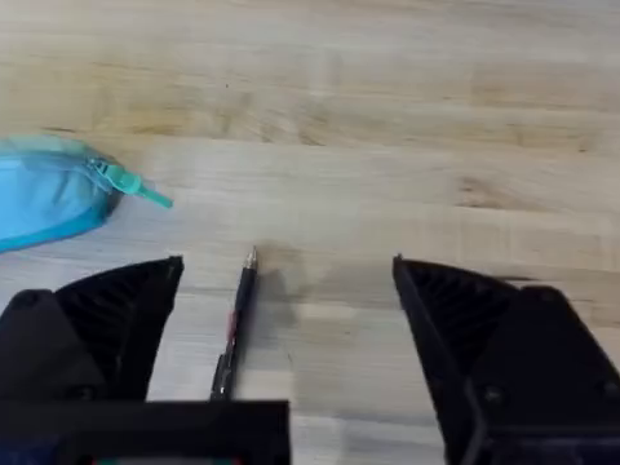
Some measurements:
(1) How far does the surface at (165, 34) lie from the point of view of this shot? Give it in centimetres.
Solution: 42.5
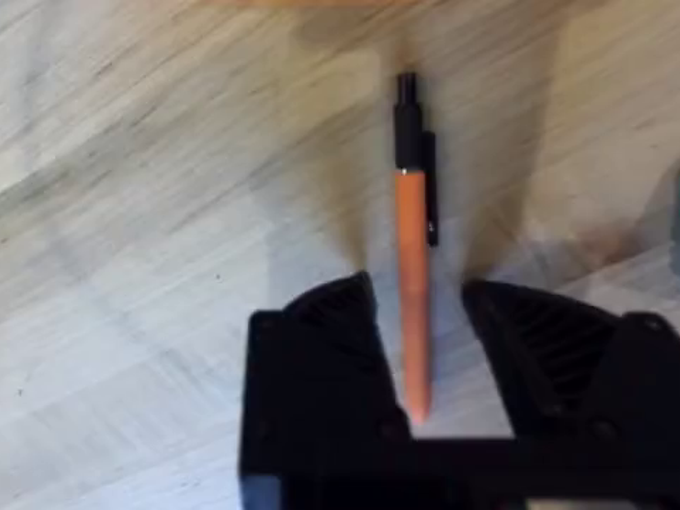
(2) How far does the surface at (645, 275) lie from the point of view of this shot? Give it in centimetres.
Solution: 21.1
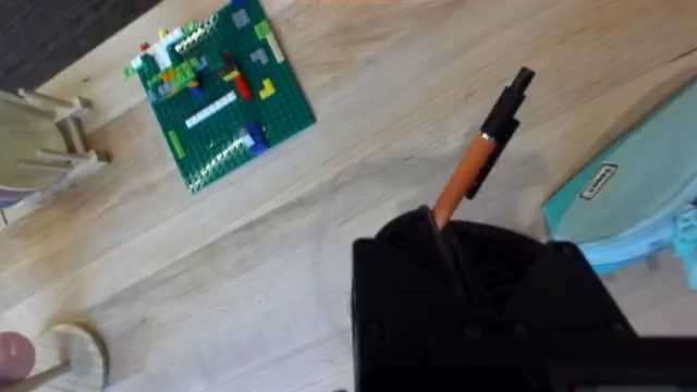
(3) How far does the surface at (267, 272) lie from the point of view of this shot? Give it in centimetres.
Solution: 41.3
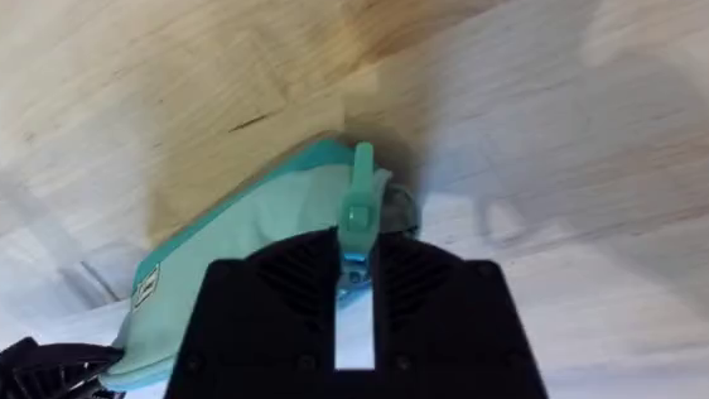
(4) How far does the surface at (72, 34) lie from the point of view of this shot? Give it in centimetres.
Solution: 27.4
